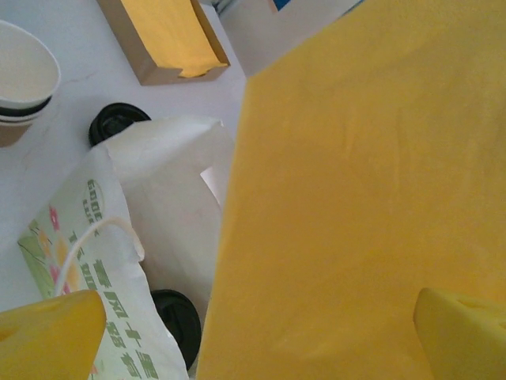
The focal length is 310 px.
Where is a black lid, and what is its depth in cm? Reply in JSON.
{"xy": [116, 116], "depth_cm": 45.5}
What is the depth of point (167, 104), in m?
0.58
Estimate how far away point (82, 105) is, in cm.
46.4
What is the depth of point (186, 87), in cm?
64.0
